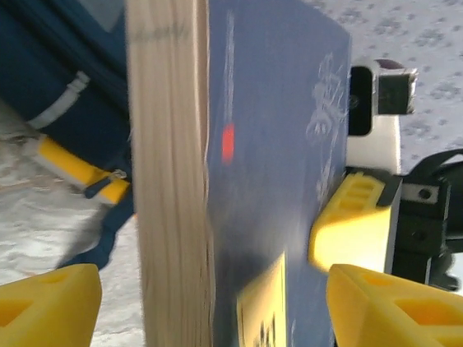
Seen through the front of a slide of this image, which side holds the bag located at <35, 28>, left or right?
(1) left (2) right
1
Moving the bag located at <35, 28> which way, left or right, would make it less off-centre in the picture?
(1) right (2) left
1
